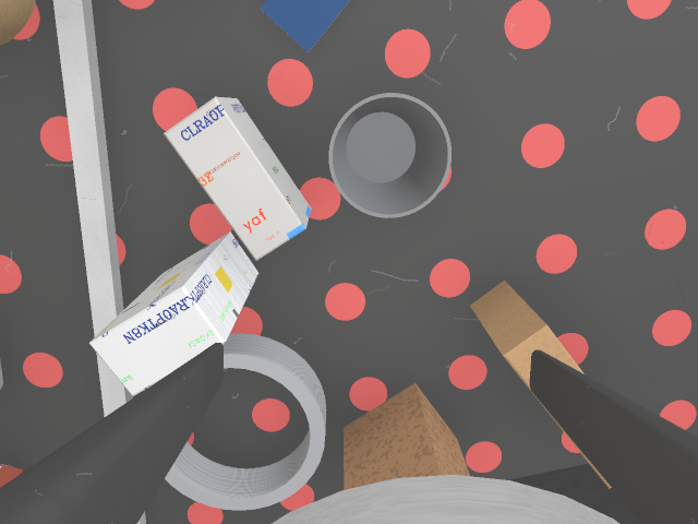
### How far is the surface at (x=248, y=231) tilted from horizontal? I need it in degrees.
0°

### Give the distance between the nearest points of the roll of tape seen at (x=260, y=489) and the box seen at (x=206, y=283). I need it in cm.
1.6 cm

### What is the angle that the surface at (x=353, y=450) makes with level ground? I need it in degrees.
90°

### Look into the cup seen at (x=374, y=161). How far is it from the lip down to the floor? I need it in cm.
4.7 cm

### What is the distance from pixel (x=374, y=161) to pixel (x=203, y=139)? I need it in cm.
8.1 cm

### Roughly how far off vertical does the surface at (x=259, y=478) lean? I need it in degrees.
0°

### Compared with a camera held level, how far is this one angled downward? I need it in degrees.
74°

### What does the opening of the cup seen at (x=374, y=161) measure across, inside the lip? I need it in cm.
4.4 cm

